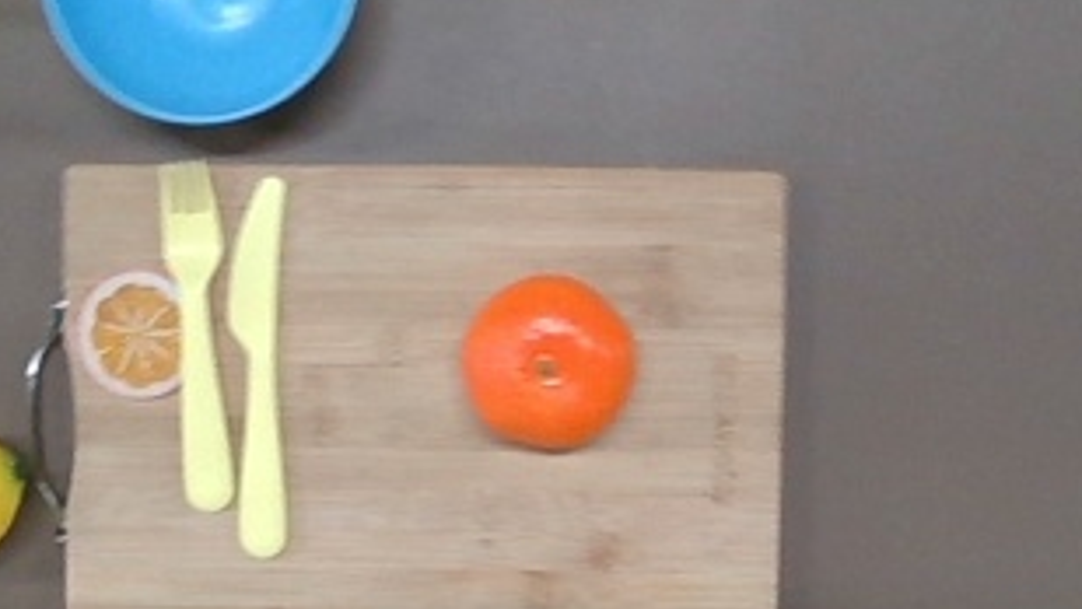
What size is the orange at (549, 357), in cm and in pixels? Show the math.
Actual span ~ 7.5 cm
Endpoints: (549, 274), (549, 449)
Apparent span = 449 - 274 = 175 px
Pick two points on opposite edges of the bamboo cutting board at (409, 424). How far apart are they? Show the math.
Actual span ~ 32.4 cm
Endpoints: (73, 419), (781, 431)
Apparent span = sqrt((781 - 73)**2 + (431 - 419)**2) = 708 px
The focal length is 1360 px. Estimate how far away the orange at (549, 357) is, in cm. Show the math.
Depth = focal length * actual span / apparent span = 1360 * 7.5 / 175 = 58.3 cm
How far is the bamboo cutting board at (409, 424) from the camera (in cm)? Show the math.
Depth = focal length * actual span / apparent span = 1360 * 32.4 / 708 = 62.2 cm
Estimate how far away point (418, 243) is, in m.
0.615
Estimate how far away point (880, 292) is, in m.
0.630
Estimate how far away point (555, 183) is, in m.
0.614
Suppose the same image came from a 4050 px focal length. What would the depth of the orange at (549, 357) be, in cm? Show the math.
Depth = focal length * actual span / apparent span = 4050 * 7.5 / 175 = 173.6 cm
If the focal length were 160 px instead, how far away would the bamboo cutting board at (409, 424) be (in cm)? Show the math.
Depth = focal length * actual span / apparent span = 160 * 32.4 / 708 = 7.3 cm
